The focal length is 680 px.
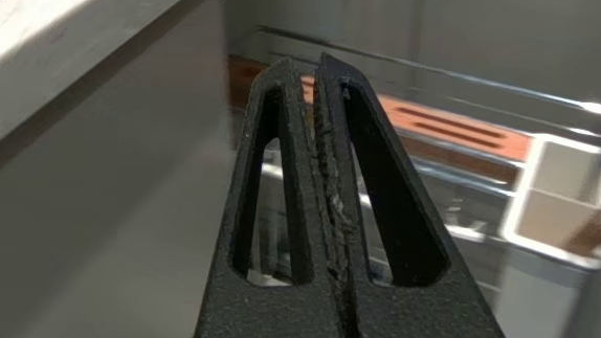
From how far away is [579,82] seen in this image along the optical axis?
0.837 m

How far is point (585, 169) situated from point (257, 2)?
43.7 cm

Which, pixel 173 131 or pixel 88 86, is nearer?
pixel 88 86

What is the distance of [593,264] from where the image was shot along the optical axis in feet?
1.895

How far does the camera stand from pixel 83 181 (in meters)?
0.437

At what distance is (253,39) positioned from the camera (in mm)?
888

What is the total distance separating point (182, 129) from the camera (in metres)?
0.545

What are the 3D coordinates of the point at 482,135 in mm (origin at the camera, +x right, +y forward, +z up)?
(178, 701, 35)

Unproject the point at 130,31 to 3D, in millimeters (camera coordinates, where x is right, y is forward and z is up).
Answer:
(-100, 387, 80)

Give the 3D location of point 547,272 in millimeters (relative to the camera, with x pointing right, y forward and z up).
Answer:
(205, 606, -85)

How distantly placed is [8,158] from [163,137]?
0.535 feet

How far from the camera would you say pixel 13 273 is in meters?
0.397

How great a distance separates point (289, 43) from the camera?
87.7cm

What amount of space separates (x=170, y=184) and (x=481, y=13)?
471mm

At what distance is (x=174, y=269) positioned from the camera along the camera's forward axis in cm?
59.5

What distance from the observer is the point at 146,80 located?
1.553 feet

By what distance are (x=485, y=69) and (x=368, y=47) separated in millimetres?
153

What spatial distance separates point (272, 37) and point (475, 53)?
0.256 m

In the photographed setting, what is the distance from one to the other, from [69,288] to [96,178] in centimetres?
7.5
